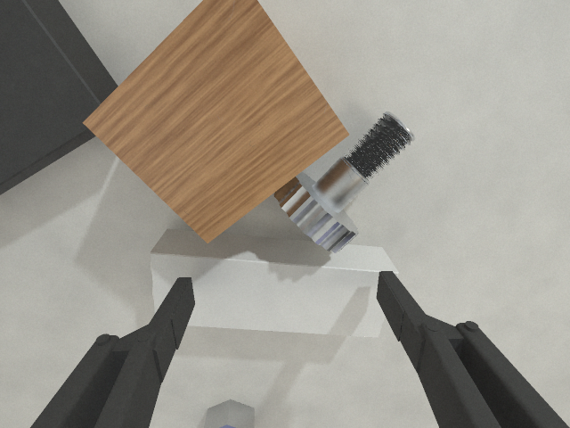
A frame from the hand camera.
I need to know which of the block located at x=273, y=283 and the bolt located at x=342, y=185 is farther from the camera. The block.
Estimate the distance from the camera to the spot at pixel x=558, y=337. (Unit: centimeters) No need to be exact. Spell it out. Twenty-three centimetres.
what's the gap in depth from the spot at pixel x=319, y=11 to the spot at pixel x=348, y=290
(Unit: centimeters) No need to be exact. Spell it out. Three centimetres.
how far is the spot at pixel x=418, y=202 from the block located at x=273, y=283 in real life
(Unit: centimeters) No need to be exact. Spell it out. Ten centimetres.
Report the depth value at the spot at pixel x=567, y=109. (Unit: centimeters) No need to be exact. Spell it out. Seventeen centimetres.
For this image, determine the depth of the spot at pixel x=34, y=242. (Unit: centimeters) No need to be exact. Spell it out. Nineteen centimetres.
